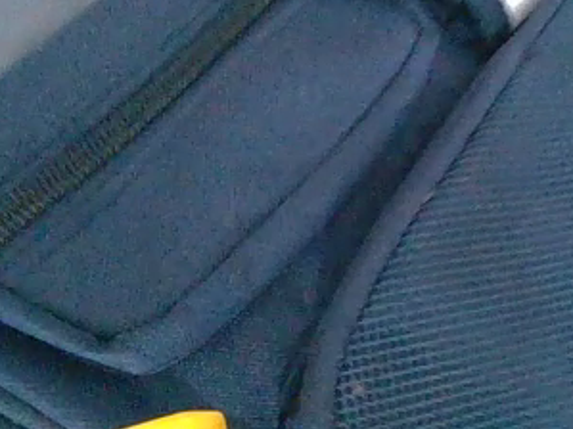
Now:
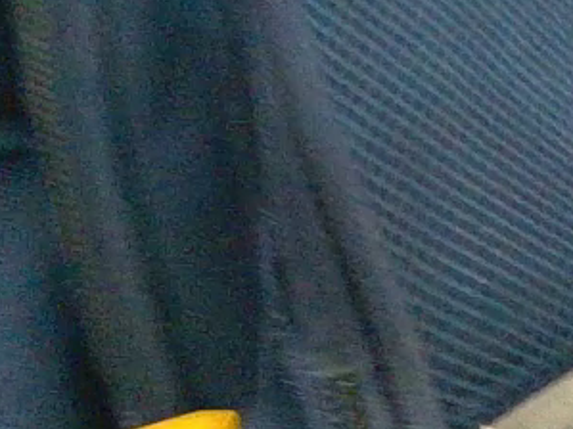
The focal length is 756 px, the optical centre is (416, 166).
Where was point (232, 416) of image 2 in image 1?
on the gripper
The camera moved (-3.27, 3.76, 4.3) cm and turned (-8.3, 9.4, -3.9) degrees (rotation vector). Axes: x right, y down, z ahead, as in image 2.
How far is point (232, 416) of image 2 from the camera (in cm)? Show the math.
Match in image 1: it moves with the camera, so can't triangulate
Depth ≈ 8.9 cm
